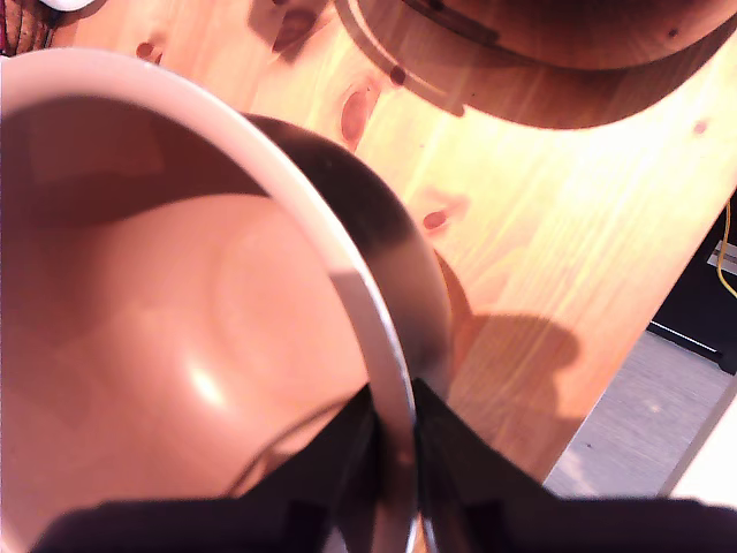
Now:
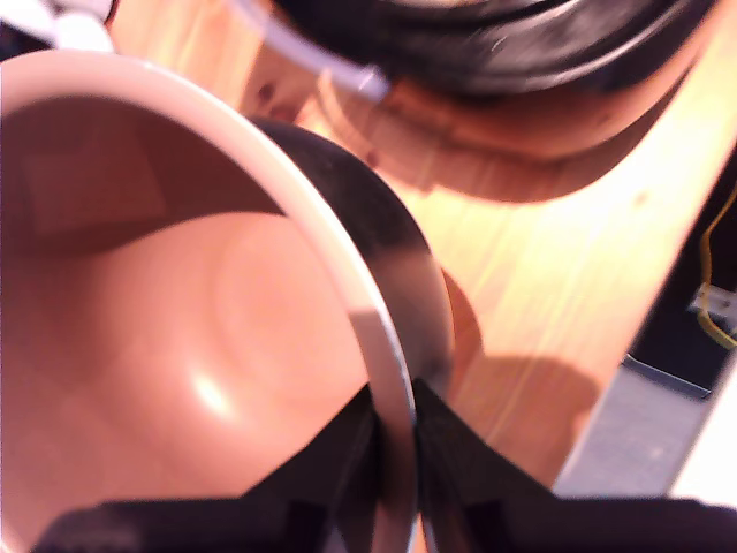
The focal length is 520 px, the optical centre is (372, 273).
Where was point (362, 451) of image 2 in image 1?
on the gripper
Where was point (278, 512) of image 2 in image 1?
on the gripper
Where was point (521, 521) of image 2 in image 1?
on the gripper
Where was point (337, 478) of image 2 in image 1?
on the gripper
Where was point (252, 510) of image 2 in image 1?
on the gripper
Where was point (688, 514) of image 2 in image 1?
on the gripper
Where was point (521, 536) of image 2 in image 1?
on the gripper
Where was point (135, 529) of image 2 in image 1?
on the gripper
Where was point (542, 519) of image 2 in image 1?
on the gripper
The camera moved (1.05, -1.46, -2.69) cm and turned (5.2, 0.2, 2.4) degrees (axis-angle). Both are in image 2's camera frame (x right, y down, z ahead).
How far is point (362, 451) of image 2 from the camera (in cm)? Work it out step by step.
In image 1: it moves with the camera, so can't triangulate
Depth by eye ≈ 9.7 cm
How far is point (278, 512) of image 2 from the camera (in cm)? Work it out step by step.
In image 1: it moves with the camera, so can't triangulate
Depth by eye ≈ 5.8 cm
